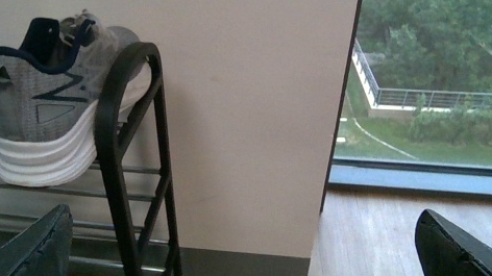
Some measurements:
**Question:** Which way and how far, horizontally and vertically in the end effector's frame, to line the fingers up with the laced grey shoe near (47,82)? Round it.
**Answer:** 15 cm to the left, 7 cm down

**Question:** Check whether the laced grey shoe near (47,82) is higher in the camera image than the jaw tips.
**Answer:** yes

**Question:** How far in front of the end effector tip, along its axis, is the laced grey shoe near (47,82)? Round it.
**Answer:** around 24 cm

